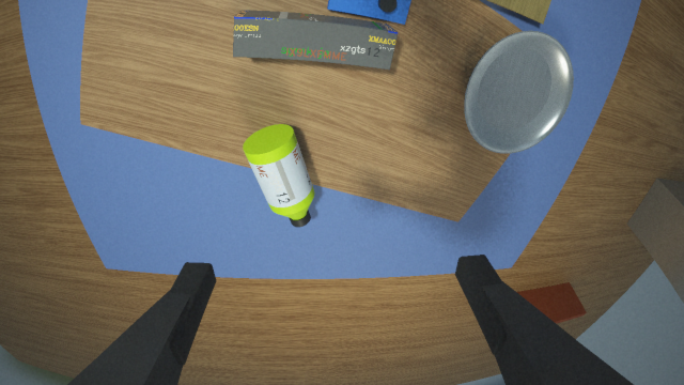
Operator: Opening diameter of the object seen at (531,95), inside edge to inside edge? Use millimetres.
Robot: 184
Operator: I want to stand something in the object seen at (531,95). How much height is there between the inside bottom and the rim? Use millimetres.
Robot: 19
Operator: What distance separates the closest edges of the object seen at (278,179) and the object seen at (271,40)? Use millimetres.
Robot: 92
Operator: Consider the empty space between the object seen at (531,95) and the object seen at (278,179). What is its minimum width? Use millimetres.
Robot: 216
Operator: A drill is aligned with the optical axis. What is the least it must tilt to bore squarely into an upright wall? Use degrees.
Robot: 50
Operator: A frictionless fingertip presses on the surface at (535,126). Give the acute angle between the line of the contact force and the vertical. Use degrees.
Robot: 27
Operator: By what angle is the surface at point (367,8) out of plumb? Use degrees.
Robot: 90
